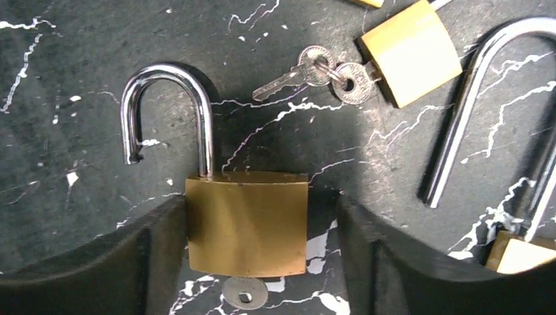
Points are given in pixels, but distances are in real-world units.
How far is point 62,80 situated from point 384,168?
0.444ft

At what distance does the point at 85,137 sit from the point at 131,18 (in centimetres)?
5.2

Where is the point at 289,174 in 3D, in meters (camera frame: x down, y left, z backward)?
(0.007, -0.005, -0.146)

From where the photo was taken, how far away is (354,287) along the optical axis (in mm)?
117

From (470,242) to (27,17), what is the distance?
0.203 m

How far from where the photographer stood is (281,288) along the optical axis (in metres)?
0.164

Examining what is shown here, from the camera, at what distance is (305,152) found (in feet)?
0.486

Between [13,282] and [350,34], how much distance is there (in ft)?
0.411

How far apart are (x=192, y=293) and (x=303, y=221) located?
69mm

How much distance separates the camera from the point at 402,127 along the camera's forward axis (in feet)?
0.472

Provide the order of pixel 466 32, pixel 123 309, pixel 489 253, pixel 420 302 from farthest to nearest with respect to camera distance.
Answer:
pixel 489 253
pixel 466 32
pixel 123 309
pixel 420 302

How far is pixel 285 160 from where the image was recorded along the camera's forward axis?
149 mm

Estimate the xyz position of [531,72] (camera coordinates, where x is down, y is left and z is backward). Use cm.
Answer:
(-3.3, -9.7, -13.7)

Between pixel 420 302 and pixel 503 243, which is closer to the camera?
pixel 420 302

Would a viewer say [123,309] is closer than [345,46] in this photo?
Yes

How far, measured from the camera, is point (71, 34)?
0.141 m

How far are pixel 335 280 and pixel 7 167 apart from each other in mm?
151

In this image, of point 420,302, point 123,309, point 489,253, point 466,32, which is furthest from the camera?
point 489,253

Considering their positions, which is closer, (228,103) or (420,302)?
(420,302)

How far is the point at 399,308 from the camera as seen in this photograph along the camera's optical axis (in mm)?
75

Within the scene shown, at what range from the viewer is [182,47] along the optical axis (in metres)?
0.140

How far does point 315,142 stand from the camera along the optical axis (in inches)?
5.79

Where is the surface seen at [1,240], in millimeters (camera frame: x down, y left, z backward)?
(38, 127, -164)
